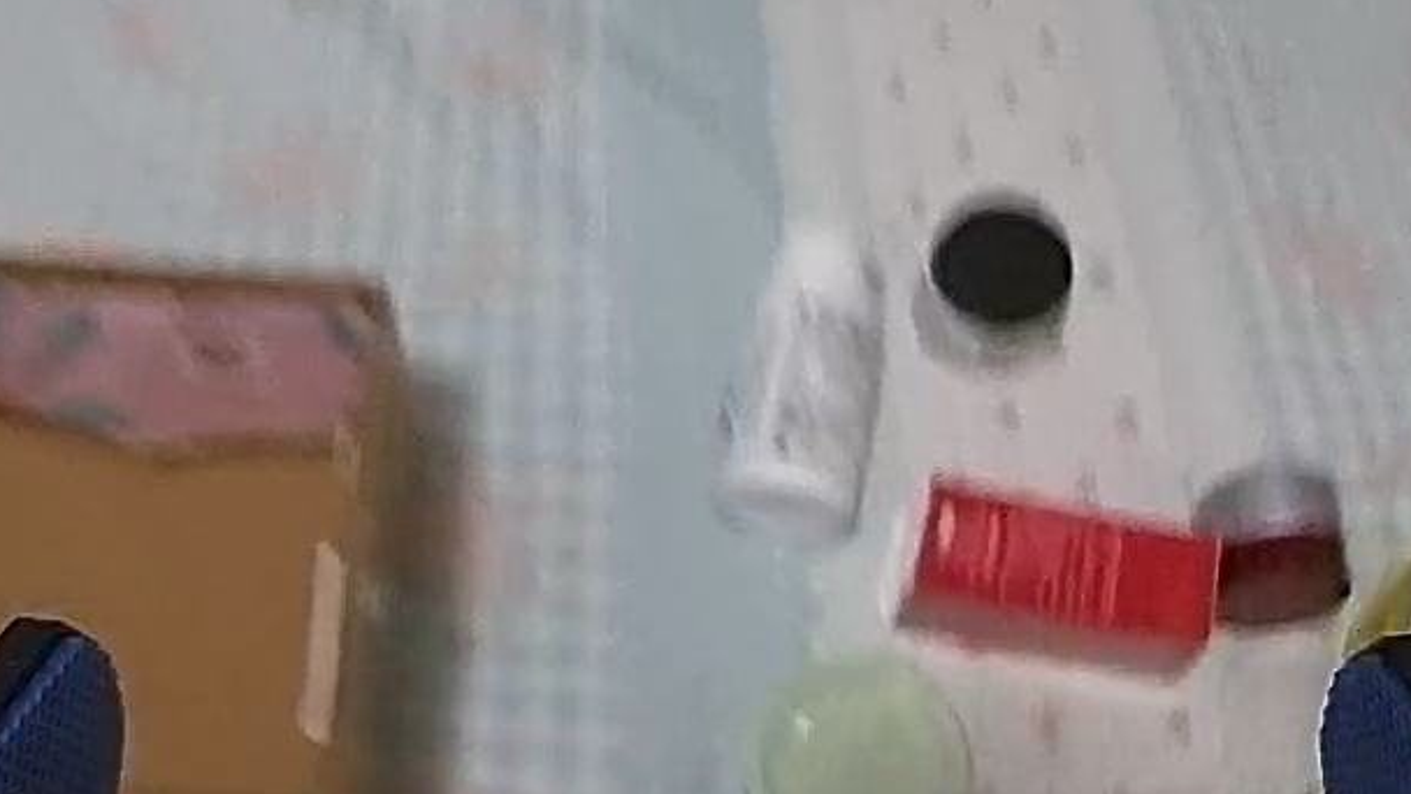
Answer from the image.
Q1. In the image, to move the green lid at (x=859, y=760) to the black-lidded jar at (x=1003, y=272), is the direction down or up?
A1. Up

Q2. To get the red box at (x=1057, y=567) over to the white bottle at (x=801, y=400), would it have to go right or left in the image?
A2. Left

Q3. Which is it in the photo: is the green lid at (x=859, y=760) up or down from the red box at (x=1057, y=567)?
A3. Down

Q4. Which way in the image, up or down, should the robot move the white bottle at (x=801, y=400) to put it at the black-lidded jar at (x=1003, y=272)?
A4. Up

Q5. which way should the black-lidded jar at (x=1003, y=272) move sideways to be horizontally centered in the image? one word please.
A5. Left

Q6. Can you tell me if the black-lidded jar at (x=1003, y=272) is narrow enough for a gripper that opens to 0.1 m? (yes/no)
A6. Yes

